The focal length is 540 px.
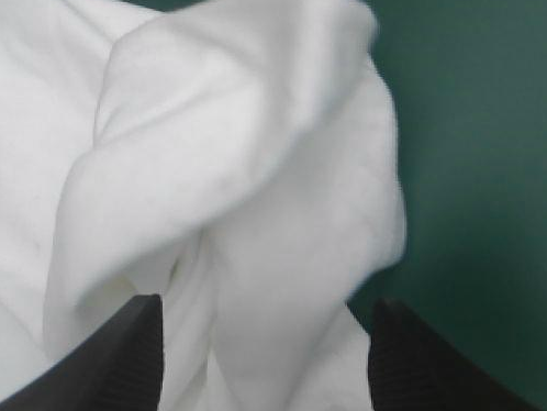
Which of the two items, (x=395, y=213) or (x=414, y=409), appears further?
(x=395, y=213)

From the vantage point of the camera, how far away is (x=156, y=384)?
116 millimetres

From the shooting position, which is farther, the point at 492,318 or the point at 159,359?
the point at 492,318

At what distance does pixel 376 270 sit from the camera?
199 mm

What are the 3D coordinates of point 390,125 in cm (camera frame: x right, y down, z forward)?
(4.2, -2.9, 19.7)

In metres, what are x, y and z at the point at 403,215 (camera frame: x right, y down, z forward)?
(0.047, 0.004, 0.198)

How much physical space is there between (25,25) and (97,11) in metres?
0.041

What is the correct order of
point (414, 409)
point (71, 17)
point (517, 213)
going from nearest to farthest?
point (414, 409)
point (517, 213)
point (71, 17)

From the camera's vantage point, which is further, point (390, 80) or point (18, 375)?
point (18, 375)

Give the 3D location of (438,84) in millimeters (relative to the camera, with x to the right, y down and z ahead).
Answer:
(58, -43, 193)

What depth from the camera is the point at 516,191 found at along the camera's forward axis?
7.23 inches

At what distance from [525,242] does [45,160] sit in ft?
0.674

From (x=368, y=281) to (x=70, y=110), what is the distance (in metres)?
0.156

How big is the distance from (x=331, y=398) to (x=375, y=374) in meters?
0.094

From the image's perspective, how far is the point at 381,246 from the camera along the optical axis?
19.6 centimetres

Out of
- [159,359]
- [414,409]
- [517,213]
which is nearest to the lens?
[414,409]

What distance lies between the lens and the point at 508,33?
0.186 meters

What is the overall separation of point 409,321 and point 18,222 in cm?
21.0

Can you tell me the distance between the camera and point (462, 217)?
19.0 centimetres

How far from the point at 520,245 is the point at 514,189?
0.061 ft

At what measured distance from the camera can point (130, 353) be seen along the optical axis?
0.095 m

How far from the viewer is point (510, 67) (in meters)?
0.185

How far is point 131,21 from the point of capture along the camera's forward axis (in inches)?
9.40
